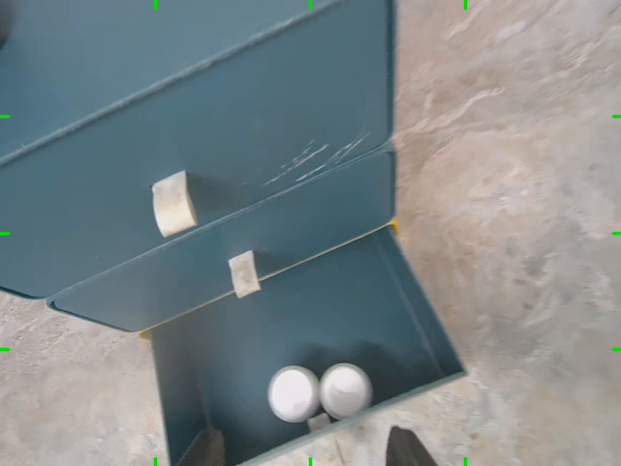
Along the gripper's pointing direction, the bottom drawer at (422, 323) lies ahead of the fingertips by 15.6 cm.
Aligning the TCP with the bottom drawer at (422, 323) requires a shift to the right.
